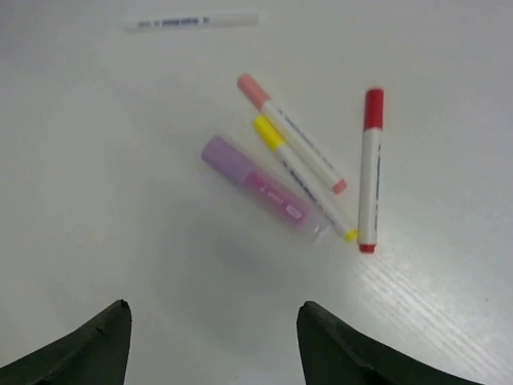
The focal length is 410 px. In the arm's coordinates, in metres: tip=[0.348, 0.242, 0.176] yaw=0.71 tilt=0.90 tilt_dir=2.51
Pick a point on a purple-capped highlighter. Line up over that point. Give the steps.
Purple-capped highlighter: at (220, 154)
Where the gripper would land: (280, 280)
Offset right in the image ≈ -0.046 m
Offset up in the image ≈ 0.101 m
Image right, in the arm's axes = (cos(yaw), sin(yaw)) = (cos(0.71), sin(0.71)) = (0.758, 0.652)
Image up, in the arm's axes = (-sin(yaw), cos(yaw)) = (-0.652, 0.758)
Move = offset right · image right + offset up · image up = -0.046 · (0.758, 0.652) + 0.101 · (-0.652, 0.758) = (-0.101, 0.047) m
New position = tip + move = (0.348, 0.242) + (-0.101, 0.047) = (0.247, 0.289) m
Distance to move = √((-0.101)² + 0.047²) = 0.111 m
Lined up before the move (within 0.02 m)? 0.111 ≥ 0.02, so no
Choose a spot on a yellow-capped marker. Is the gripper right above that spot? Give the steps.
Yellow-capped marker: at (320, 195)
Where the gripper would land: (280, 280)
Offset right in the image ≈ 0.033 m
Offset up in the image ≈ 0.066 m
Image right, in the arm's axes = (cos(yaw), sin(yaw)) = (cos(0.71), sin(0.71)) = (0.758, 0.652)
Image up, in the arm's axes = (-sin(yaw), cos(yaw)) = (-0.652, 0.758)
Move = offset right · image right + offset up · image up = 0.033 · (0.758, 0.652) + 0.066 · (-0.652, 0.758) = (-0.018, 0.072) m
New position = tip + move = (0.348, 0.242) + (-0.018, 0.072) = (0.330, 0.314) m
Distance to move = √((-0.018)² + 0.072²) = 0.074 m
Lined up (within 0.02 m)? 0.074 ≥ 0.02, so no
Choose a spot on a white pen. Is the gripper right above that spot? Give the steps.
White pen: at (225, 17)
Where the gripper would land: (280, 280)
Offset right in the image ≈ -0.043 m
Offset up in the image ≈ 0.216 m
Image right, in the arm's axes = (cos(yaw), sin(yaw)) = (cos(0.71), sin(0.71)) = (0.758, 0.652)
Image up, in the arm's axes = (-sin(yaw), cos(yaw)) = (-0.652, 0.758)
Move = offset right · image right + offset up · image up = -0.043 · (0.758, 0.652) + 0.216 · (-0.652, 0.758) = (-0.173, 0.136) m
New position = tip + move = (0.348, 0.242) + (-0.173, 0.136) = (0.175, 0.378) m
Distance to move = √((-0.173)² + 0.136²) = 0.220 m
Lined up (within 0.02 m)? 0.220 ≥ 0.02, so no
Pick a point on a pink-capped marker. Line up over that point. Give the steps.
Pink-capped marker: at (281, 120)
Where the gripper would land: (280, 280)
Offset right in the image ≈ 0.003 m
Offset up in the image ≈ 0.125 m
Image right, in the arm's axes = (cos(yaw), sin(yaw)) = (cos(0.71), sin(0.71)) = (0.758, 0.652)
Image up, in the arm's axes = (-sin(yaw), cos(yaw)) = (-0.652, 0.758)
Move = offset right · image right + offset up · image up = 0.003 · (0.758, 0.652) + 0.125 · (-0.652, 0.758) = (-0.079, 0.097) m
New position = tip + move = (0.348, 0.242) + (-0.079, 0.097) = (0.269, 0.339) m
Distance to move = √((-0.079)² + 0.097²) = 0.125 m
Lined up before the move (within 0.02 m)? 0.125 ≥ 0.02, so no
